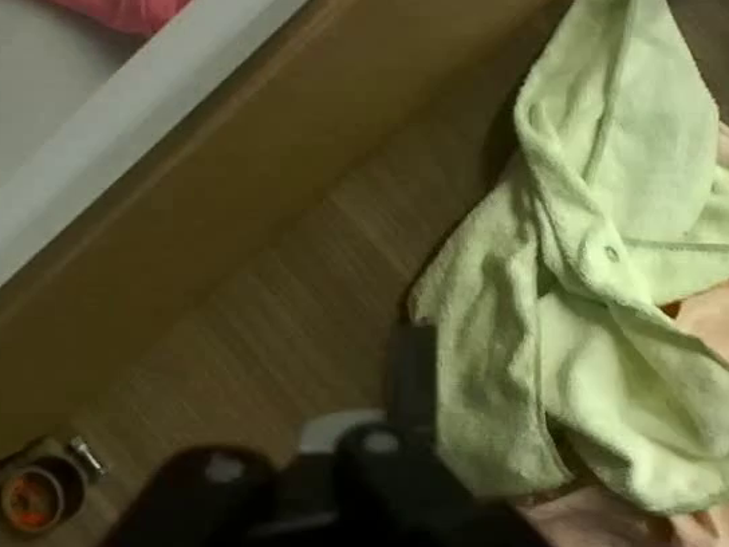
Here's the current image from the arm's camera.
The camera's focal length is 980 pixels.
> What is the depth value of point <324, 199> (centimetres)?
approximately 64.3 centimetres
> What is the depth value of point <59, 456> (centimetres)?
approximately 68.5 centimetres
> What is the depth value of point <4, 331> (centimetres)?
approximately 41.6 centimetres
